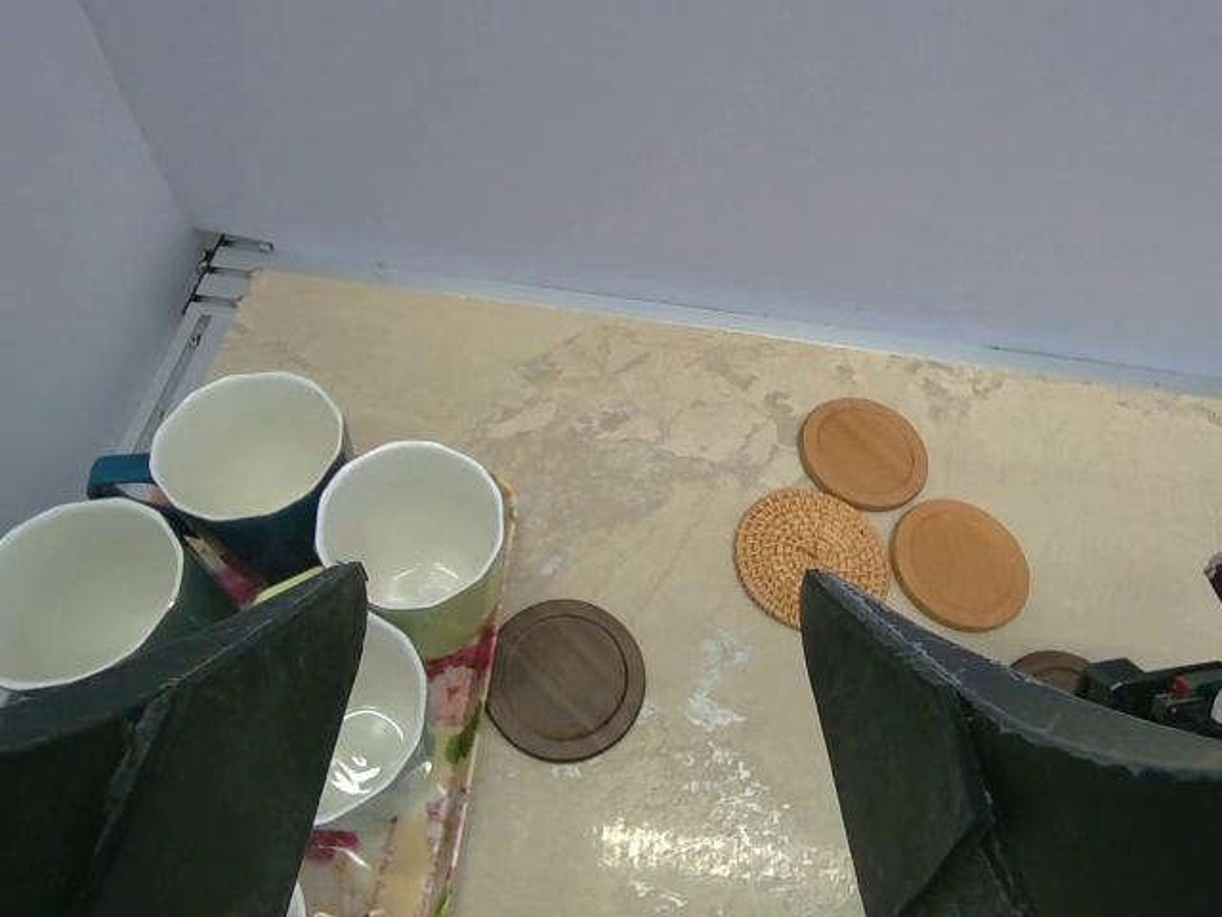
<question>In this photo, which way must the tan coaster seen at (863,453) travel vertically to reach the dark coaster seen at (566,696): up or down?</question>
<answer>down</answer>
<question>To reach the dark blue cup seen at (243,457) in this image, which way should the dark coaster seen at (566,696) go vertically?</question>
<answer>up</answer>
<question>Imagine someone sliding the woven coaster seen at (799,530) over to the dark blue cup seen at (243,457). Right or left, in the image?</question>
<answer>left</answer>
